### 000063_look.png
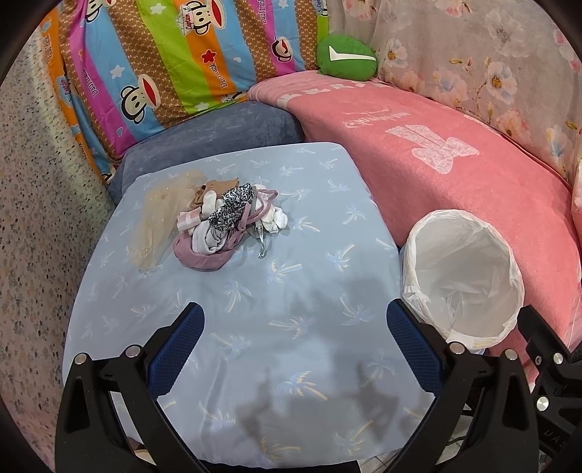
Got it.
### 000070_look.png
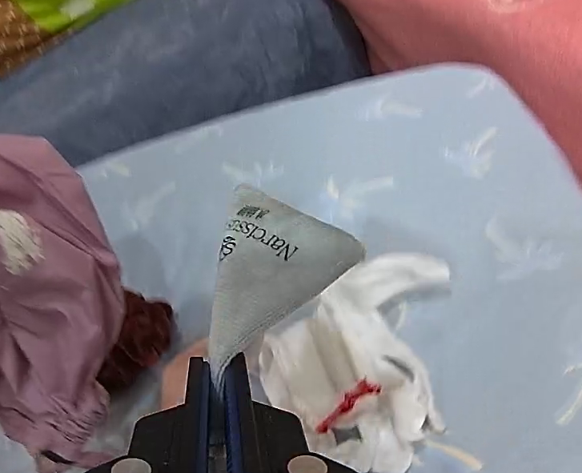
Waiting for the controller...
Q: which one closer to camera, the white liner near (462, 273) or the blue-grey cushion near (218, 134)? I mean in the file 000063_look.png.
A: The white liner is closer.
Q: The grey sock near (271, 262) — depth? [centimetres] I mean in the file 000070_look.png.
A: Its depth is about 13.4 centimeters.
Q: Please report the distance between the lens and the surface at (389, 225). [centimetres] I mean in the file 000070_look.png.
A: The camera is 31.1 centimeters from the surface at (389, 225).
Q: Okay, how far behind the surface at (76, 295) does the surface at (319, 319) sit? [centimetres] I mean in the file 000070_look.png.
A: About 11.3 centimeters.
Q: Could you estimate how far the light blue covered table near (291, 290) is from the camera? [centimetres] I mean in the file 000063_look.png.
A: 30.9 centimeters from the camera.
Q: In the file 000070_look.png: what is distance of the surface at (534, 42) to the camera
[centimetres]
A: Estimated at 35.3 centimeters.
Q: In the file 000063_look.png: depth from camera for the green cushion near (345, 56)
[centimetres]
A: The camera is 91.5 centimeters from the green cushion near (345, 56).
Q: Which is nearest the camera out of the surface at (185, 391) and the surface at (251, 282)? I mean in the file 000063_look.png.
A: I'd say the surface at (185, 391).
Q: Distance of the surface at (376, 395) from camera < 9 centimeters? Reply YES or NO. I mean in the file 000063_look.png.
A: NO
